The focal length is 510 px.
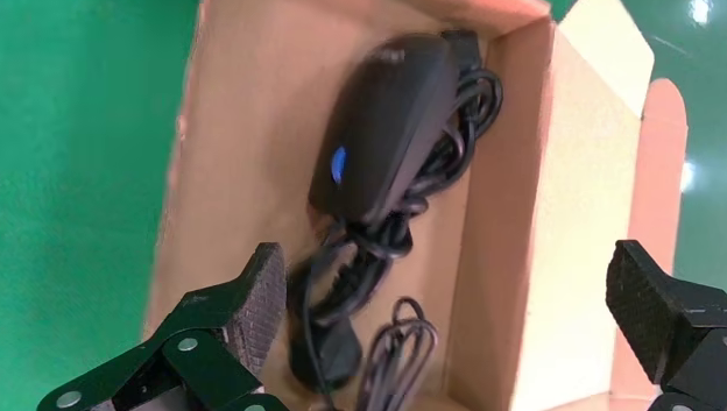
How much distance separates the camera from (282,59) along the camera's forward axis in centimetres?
26.4

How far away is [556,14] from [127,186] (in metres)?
0.298

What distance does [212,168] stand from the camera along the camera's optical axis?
0.812 ft

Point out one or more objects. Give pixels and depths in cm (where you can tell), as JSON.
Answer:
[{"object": "mouse", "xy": [386, 123], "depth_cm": 24.6}, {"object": "power cord", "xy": [320, 349]}, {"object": "box", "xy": [503, 214], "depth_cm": 29.6}]

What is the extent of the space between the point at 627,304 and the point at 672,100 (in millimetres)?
373

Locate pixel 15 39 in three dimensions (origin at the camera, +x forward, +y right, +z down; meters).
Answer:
(0.216, -0.135, -0.065)

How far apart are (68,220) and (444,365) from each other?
0.690 ft

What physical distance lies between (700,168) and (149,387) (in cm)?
49.7

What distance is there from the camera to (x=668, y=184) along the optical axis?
41.7 centimetres

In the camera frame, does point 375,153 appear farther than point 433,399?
No

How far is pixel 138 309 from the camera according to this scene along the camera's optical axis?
23.2cm

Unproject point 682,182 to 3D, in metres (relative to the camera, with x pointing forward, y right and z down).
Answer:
(0.427, 0.284, -0.021)

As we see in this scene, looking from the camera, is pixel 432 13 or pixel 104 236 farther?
pixel 432 13

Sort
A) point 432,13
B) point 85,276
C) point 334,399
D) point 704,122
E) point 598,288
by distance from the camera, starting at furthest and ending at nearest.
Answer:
point 704,122 → point 598,288 → point 432,13 → point 334,399 → point 85,276

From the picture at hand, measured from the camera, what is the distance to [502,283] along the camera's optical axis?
288 millimetres

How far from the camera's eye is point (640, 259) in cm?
12.6

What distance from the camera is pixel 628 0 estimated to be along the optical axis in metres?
0.395

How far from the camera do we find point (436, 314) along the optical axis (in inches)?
11.97
